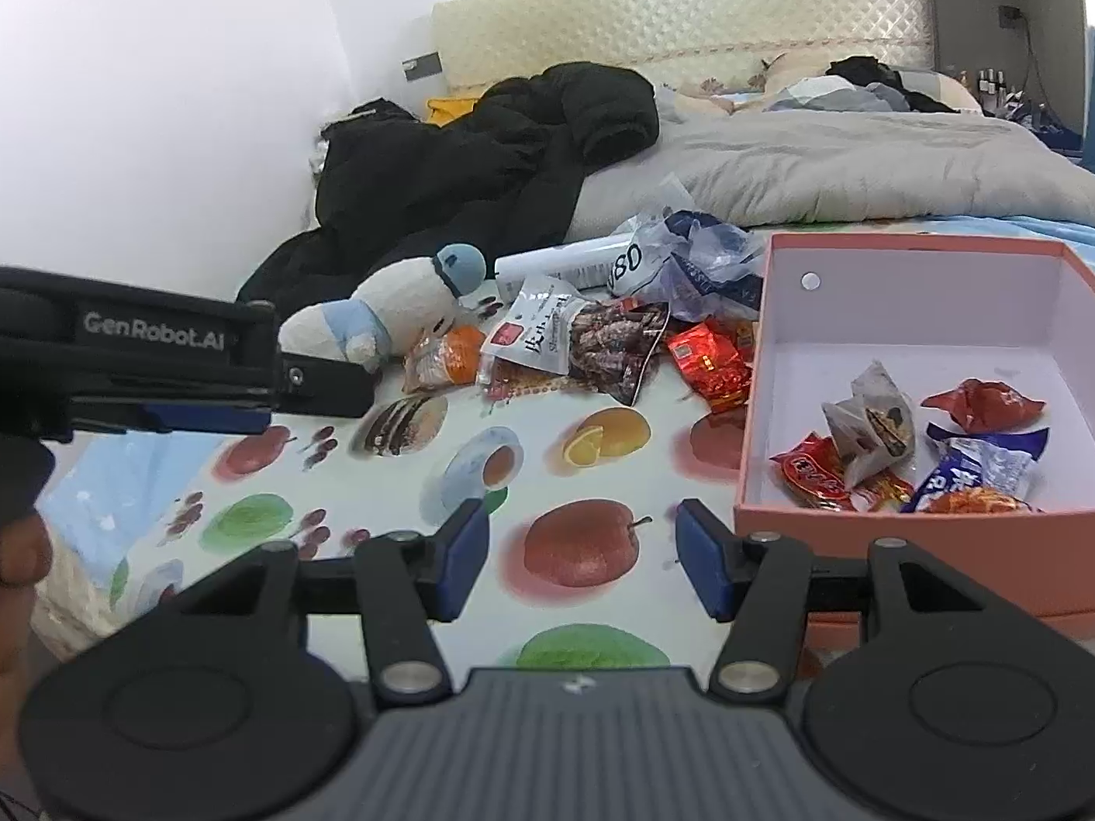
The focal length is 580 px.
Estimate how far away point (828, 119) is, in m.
0.977
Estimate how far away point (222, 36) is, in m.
1.327
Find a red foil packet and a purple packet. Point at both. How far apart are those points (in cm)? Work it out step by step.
Red foil packet: at (708, 361), depth ≈ 52.7 cm
Purple packet: at (1031, 442), depth ≈ 32.0 cm
Difference in the image plane ≈ 21.6 cm
Depth difference = 52.7 − 32.0 = 20.7 cm
Distance = √(difference in the image plane² + depth difference²) = √(21.6² + 20.7²) = 29.9 cm
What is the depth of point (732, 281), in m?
0.528
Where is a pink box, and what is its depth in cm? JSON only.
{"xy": [944, 308], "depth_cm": 46.7}
